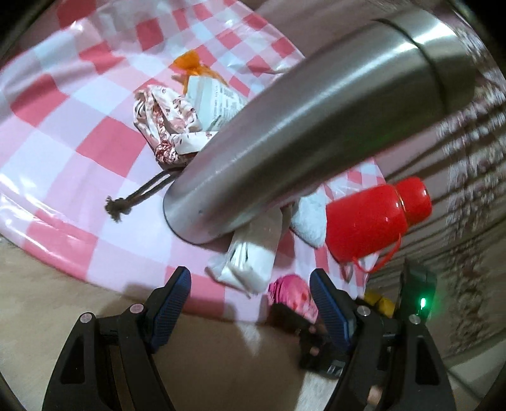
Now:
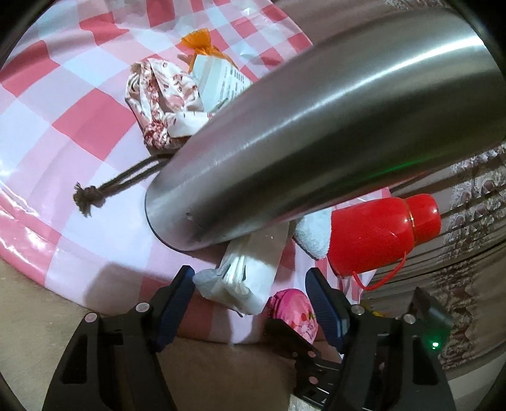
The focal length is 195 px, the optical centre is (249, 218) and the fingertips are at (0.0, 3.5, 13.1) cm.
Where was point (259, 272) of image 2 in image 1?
[260, 255]
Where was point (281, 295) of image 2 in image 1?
[282, 280]
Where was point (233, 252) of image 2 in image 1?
[237, 240]
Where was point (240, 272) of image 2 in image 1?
[244, 255]
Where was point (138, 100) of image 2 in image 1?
[146, 124]
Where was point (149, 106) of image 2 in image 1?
[156, 129]
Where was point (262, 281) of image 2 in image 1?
[263, 263]
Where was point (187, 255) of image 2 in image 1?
[200, 248]
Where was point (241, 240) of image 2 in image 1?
[243, 230]
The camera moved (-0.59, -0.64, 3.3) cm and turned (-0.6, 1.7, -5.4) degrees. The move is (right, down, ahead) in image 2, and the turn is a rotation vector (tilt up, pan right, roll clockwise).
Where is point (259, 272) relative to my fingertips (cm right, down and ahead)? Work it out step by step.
Match in image 1: (260, 255)
Lens distortion: small
Without the rotation = (260, 255) rotated by (0.6, -1.7, 5.4) degrees = (251, 253)
Disparity in y = 253 - 272 = -19 px
Pixels from centre = 253 - 218 = 35 px
Depth = (focal length × move down - pixels from centre × move ahead) / disparity = (195 × (-0.64) - 35 × 3.3) / (-19) = (-124.8 - 115.5) / (-19) = -240.3 / (-19) = 12.6 cm
Right of the camera ≈ 0.7 cm
Down from the camera ≈ 3.7 cm
From the fingertips = (right, down, depth) - fingertips = (0.7, 3.7, 12.6) - (0.0, 3.5, 13.1) = (0.7, 0.2, -0.5) cm
Between the fingers? yes
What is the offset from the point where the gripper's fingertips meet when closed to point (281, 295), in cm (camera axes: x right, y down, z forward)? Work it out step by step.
Match in image 1: (282, 280)
Lens distortion: too large to triangulate
Estimated depth ≈ 18.2 cm
Right of the camera ≈ 3.2 cm
Down from the camera ≈ 7.8 cm
From the fingertips = (right, down, depth) - fingertips = (3.2, 7.8, 18.2) - (0.0, 3.5, 13.1) = (3.2, 4.3, 5.1) cm
Between the fingers? no
